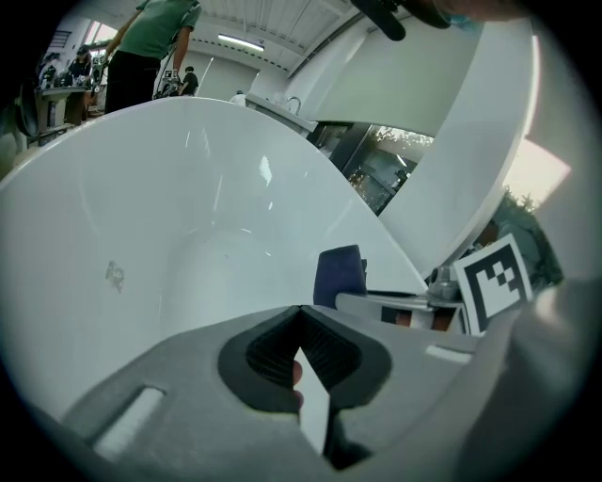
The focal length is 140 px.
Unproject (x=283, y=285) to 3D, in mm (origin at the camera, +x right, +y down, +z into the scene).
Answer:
(-68, 185, 546)

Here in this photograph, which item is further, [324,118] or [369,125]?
[324,118]

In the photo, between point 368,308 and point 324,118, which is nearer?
point 368,308

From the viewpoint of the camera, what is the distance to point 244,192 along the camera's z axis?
0.612m

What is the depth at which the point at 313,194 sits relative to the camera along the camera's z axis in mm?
561

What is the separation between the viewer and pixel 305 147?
64.1 cm

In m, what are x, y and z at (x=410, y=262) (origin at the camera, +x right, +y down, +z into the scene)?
(0.229, 0.048, 0.252)

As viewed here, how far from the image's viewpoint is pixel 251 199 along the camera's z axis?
0.626m

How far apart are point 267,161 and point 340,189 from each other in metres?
0.379

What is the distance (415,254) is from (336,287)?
0.275 metres

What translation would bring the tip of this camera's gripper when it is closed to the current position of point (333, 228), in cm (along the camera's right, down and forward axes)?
(9.8, -8.8, 34.4)

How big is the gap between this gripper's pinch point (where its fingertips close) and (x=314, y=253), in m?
0.376

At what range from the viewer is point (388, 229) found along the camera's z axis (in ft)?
1.228

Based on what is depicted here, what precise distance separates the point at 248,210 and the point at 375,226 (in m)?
0.535

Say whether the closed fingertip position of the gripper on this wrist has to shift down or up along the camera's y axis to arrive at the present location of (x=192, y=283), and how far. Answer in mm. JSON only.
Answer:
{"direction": "down", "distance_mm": 101}

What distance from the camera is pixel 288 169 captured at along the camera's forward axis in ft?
2.048

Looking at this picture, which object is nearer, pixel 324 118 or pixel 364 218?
pixel 364 218

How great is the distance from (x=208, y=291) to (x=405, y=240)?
629mm

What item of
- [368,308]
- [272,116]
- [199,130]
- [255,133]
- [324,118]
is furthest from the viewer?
[324,118]

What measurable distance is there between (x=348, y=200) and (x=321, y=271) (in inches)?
12.87

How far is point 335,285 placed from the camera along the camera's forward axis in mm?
174

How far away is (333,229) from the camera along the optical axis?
45.2 centimetres

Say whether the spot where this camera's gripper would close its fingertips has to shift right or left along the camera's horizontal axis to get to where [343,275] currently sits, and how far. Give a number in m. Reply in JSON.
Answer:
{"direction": "right", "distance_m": 0.047}

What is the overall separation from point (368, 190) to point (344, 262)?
1.141m

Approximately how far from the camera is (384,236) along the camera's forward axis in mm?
315

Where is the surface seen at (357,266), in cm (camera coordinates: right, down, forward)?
(7.2, 3.5, 17.0)

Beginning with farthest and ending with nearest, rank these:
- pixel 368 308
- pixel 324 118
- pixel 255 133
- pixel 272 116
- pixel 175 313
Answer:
pixel 324 118
pixel 272 116
pixel 255 133
pixel 175 313
pixel 368 308
